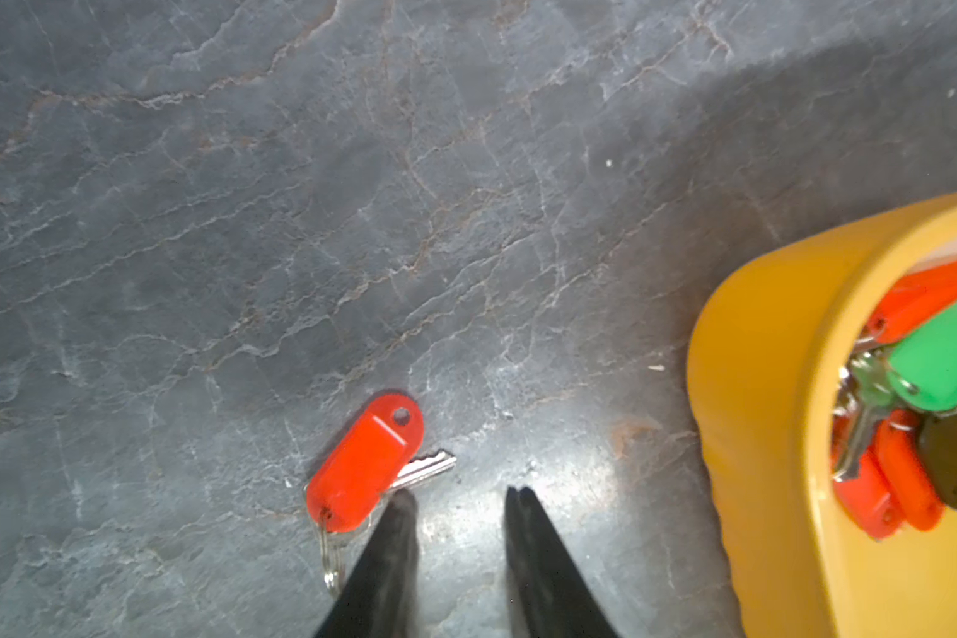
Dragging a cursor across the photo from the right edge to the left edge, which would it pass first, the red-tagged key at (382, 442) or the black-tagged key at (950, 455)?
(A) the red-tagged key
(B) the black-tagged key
B
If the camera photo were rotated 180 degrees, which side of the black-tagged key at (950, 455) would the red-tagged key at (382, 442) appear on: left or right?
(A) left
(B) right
B
